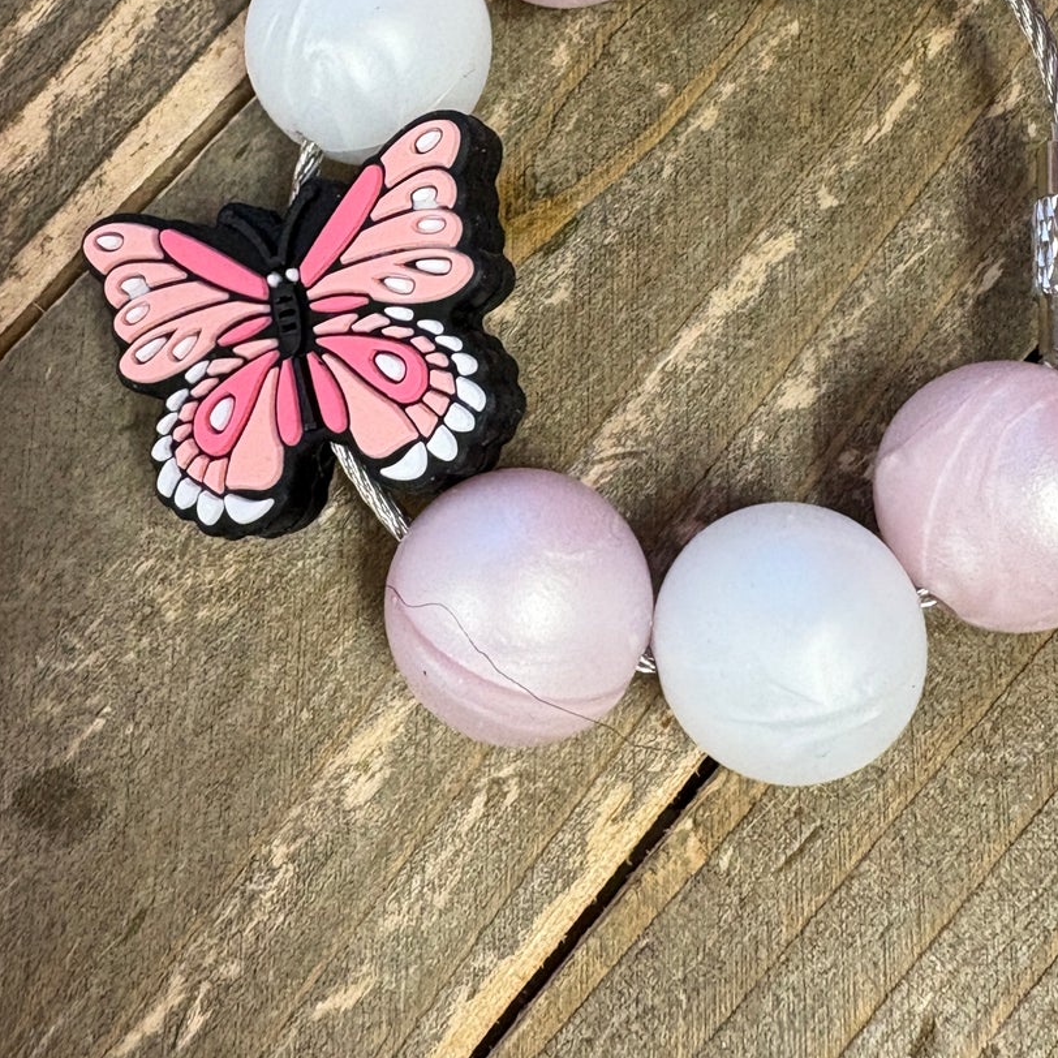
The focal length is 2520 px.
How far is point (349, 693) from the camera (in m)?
0.18
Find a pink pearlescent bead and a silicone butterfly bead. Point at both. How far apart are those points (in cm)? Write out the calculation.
Pink pearlescent bead: at (519, 606), depth ≈ 17.7 cm
Silicone butterfly bead: at (321, 335), depth ≈ 18.1 cm
Offset across the image ≈ 2.4 cm
Depth offset = 18.1 − 17.7 = 0.4 cm
Straight-line distance = √(offset across the image² + depth offset²) = √(2.4² + 0.4²) = 2.4 cm
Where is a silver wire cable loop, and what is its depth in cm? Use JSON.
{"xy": [1056, 203], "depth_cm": 18.5}
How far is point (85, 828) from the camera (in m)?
0.18
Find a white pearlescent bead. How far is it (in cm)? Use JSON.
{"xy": [790, 644], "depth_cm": 17.5}
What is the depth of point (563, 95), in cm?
19.9
